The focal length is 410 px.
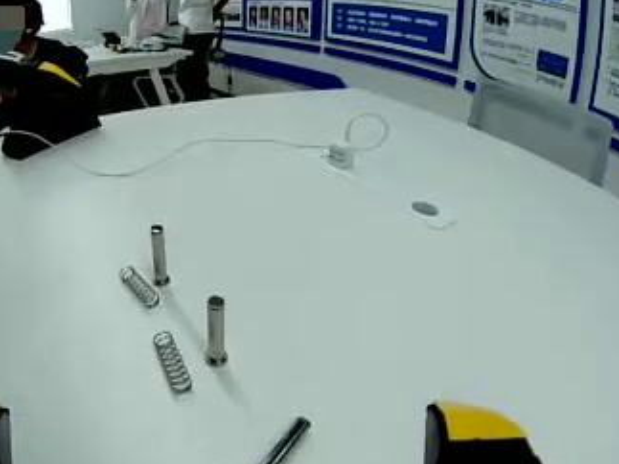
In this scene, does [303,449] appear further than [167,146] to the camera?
No

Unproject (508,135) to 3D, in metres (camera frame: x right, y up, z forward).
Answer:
(0.565, 0.255, 1.004)

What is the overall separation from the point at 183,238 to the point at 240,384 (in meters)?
0.21

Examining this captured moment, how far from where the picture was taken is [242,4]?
11.721 ft

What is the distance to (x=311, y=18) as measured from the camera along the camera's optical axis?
2.94 m

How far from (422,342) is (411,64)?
245.1cm

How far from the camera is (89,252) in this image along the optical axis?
1.238ft

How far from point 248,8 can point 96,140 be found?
137.05 inches

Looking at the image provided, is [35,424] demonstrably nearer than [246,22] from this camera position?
Yes

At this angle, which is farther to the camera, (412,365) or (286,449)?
(412,365)

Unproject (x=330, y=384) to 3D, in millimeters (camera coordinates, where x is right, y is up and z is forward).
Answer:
(19, -110, 281)

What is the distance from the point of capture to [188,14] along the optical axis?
2.31 m

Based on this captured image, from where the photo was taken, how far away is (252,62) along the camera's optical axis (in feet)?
12.37

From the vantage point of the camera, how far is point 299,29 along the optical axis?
10.135ft

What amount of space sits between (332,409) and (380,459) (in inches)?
2.00

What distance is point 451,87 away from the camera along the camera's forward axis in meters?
2.25

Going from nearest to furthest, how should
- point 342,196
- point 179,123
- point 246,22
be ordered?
point 342,196 → point 179,123 → point 246,22

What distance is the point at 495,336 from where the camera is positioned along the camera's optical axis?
34.2 centimetres

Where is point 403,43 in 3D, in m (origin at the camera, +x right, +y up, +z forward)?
(0.662, 1.201, 2.392)

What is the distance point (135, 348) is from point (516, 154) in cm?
93.4

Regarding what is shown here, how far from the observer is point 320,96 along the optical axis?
1.14 m

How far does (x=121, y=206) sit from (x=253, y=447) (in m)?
0.36

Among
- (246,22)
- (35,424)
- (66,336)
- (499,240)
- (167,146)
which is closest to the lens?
(35,424)
